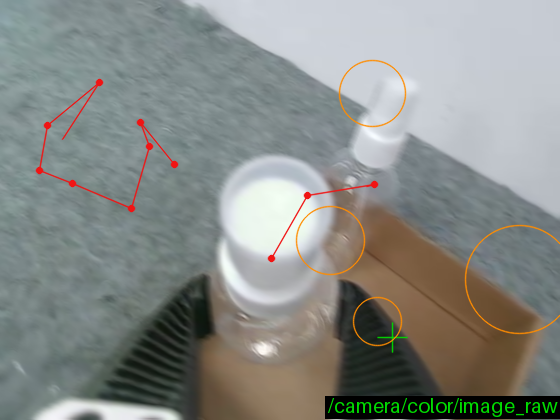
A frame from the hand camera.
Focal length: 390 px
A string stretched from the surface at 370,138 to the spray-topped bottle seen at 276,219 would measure 11.1 cm.
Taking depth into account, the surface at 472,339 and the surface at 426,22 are 22.9 cm apart.
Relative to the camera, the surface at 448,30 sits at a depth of 29.1 cm.
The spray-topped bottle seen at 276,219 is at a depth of 7.6 cm.
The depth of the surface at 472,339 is 25.8 cm.
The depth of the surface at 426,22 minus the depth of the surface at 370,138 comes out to 12.2 cm.
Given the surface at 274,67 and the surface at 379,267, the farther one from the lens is the surface at 274,67.
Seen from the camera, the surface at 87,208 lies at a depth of 27.7 cm.
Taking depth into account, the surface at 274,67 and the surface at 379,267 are 22.7 cm apart.
